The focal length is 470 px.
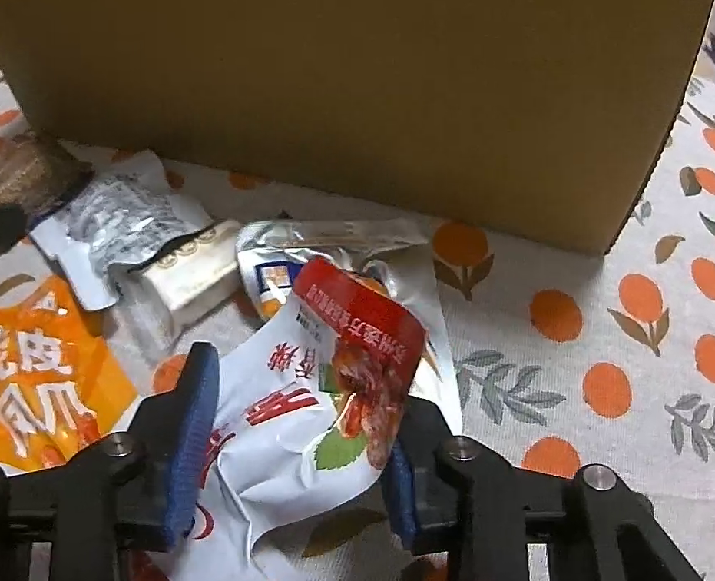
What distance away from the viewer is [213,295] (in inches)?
5.93

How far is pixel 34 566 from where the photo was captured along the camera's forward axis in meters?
0.101

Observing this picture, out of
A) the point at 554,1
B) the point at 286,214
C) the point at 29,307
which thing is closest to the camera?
the point at 554,1

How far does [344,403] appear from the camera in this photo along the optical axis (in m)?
0.101

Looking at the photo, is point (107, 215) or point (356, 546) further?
point (107, 215)

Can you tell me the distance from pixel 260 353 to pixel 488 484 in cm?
6.7

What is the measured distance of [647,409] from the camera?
0.133 metres

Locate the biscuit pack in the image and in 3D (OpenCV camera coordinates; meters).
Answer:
[16, 179], at (-0.152, -0.047, 0.168)

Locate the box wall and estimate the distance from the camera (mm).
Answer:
(339,33), 124 mm

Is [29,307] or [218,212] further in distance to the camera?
[218,212]

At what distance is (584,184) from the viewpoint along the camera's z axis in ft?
0.466

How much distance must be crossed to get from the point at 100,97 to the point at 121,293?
0.324ft

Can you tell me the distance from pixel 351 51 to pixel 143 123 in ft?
0.360

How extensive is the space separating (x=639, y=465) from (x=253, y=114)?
180 mm

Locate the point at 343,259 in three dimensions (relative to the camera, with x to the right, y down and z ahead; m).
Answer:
(-0.005, -0.010, 0.158)

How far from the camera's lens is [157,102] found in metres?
0.172

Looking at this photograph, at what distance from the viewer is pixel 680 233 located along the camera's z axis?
174 mm

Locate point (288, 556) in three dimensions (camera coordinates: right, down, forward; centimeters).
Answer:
(-1.6, 7.2, 11.2)

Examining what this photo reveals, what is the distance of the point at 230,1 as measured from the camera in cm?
12.2
